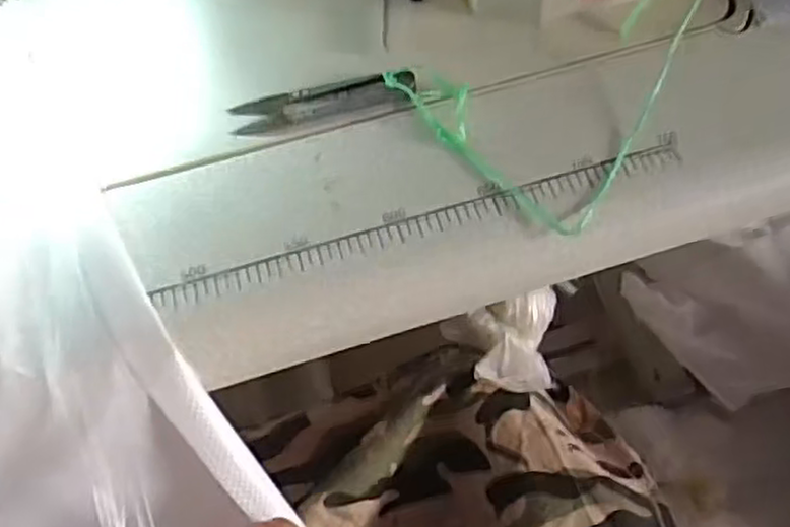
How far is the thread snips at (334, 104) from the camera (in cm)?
40.0
